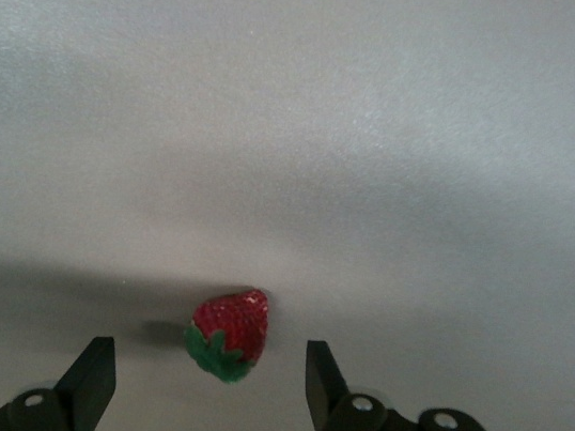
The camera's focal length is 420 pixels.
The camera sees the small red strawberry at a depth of 6.2 inches.
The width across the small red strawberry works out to 1.2 inches.
